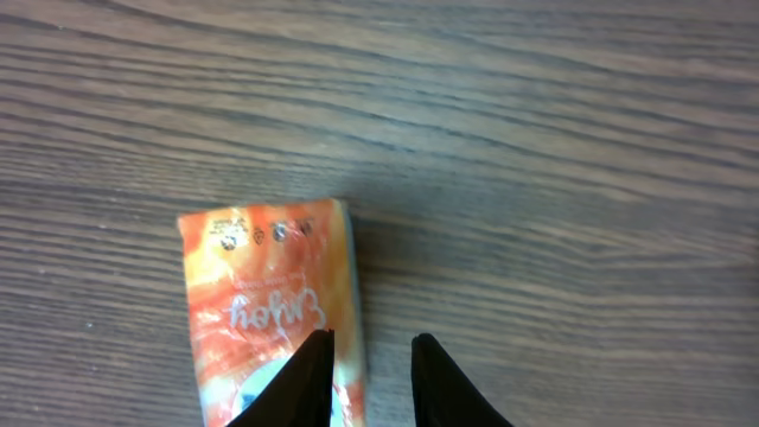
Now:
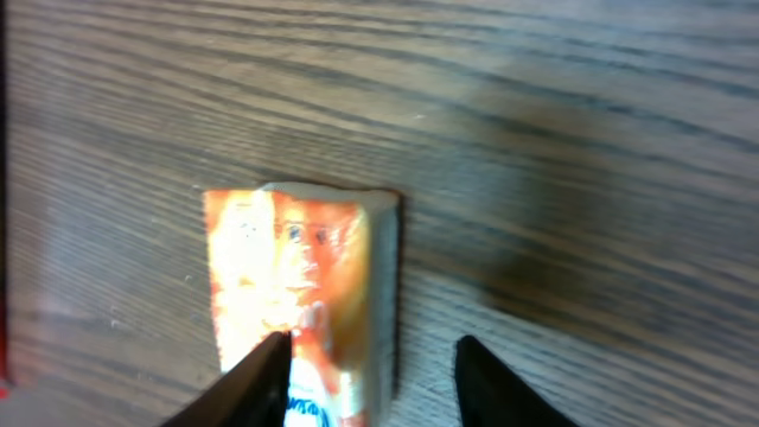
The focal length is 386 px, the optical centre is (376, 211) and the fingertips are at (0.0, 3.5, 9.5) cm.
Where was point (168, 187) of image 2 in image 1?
[65, 232]
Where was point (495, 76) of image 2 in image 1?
[375, 115]
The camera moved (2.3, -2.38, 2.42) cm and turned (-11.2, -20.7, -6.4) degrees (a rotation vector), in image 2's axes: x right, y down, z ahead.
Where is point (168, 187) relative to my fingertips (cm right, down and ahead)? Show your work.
Match in image 1: (65, 232)
Lens distortion: small
Corrected for the turn = (65, 232) rotated by (11.2, 20.7, 6.4) degrees = (250, 136)
Shift in x = 250 − 168 = 82 px
Pixels from centre = 250 − 376 = -126 px
Depth = (focal length × move right − pixels from centre × move ahead) ÷ shift = (386 × 2.3 − (-126) × 2.42) ÷ 82 = (887.8 − (-304.92)) ÷ 82 = 1192.72 ÷ 82 = 14.5 cm
Right of the camera = (x − centre x) × depth ÷ focal length = (168 − 376) × 14.5 ÷ 386 = -7.8 cm
Down from the camera = (y − centre y) × depth ÷ focal length = (187 − 211) × 14.5 ÷ 386 = -0.9 cm
From the fingertips = (right, down, depth) − fingertips = (-7.8, -0.9, 14.5) − (0.0, 3.5, 9.5) = (-7.8, -4.4, 5.0) cm
Between the fingers? no
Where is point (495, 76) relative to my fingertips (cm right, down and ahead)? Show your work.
Match in image 1: (375, 115)
Lens distortion: small
Corrected for the turn = (375, 115) rotated by (11.2, 20.7, 6.4) degrees = (544, 27)
Shift in x = 544 − 495 = 49 px
Pixels from centre = 544 − 376 = 168 px
Depth = (focal length × move right − pixels from centre × move ahead) ÷ shift = (386 × 2.3 − 168 × 2.42) ÷ 49 = (887.8 − 406.56) ÷ 49 = 481.24 ÷ 49 = 9.8 cm
Right of the camera = (x − centre x) × depth ÷ focal length = (495 − 376) × 9.8 ÷ 386 = 3.0 cm
Down from the camera = (y − centre y) × depth ÷ focal length = (76 − 211) × 9.8 ÷ 386 = -3.4 cm
From the fingertips = (right, down, depth) − fingertips = (3.0, -3.4, 9.8) − (0.0, 3.5, 9.5) = (3.0, -6.9, 0.3) cm
Between the fingers? no
